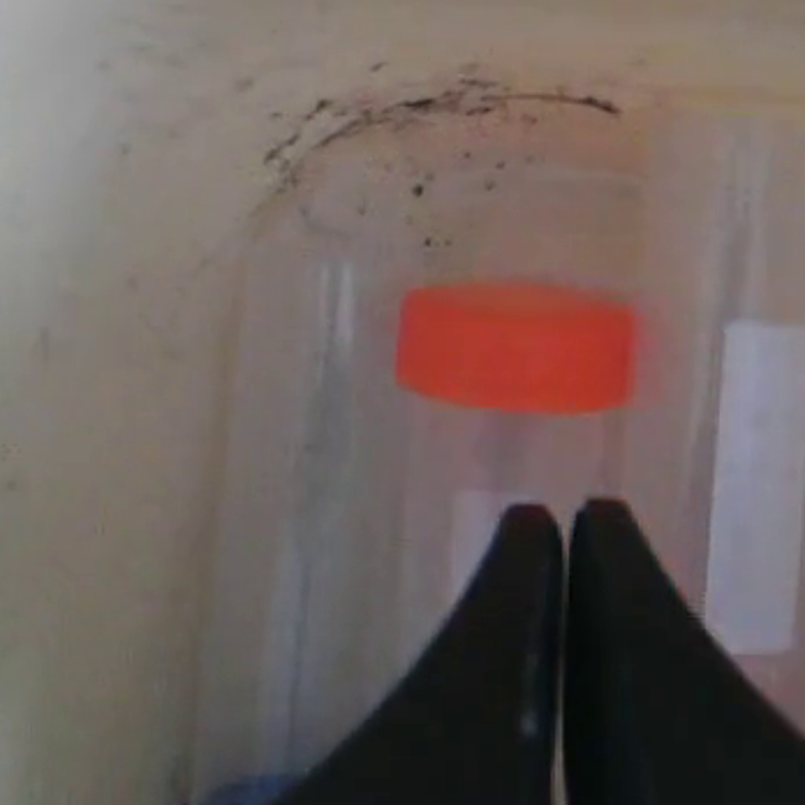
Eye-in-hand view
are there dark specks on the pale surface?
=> yes, there are dark specks and smudges scattered on it.
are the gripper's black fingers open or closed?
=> nearly closed
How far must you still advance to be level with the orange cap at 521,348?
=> Approx. 4.2 cm.
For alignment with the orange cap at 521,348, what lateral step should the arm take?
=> That's 0.6 cm left.
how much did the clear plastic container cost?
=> can't tell from the photo
